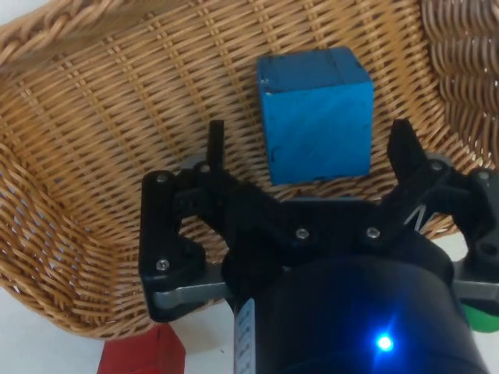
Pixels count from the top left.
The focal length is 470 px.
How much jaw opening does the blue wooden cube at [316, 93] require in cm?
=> Roughly 5.0 cm
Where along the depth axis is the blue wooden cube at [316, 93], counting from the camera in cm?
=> Roughly 21.4 cm
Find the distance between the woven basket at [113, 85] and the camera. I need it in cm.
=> Roughly 26.2 cm
